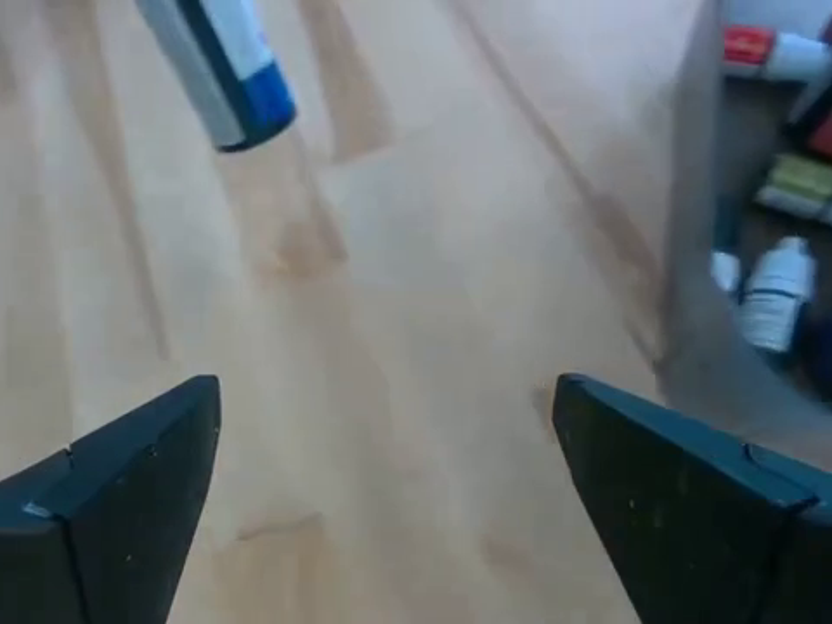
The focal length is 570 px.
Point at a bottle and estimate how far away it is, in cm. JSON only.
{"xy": [208, 33], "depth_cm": 18.6}
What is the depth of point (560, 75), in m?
0.258
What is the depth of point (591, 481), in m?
0.100
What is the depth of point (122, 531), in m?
0.067
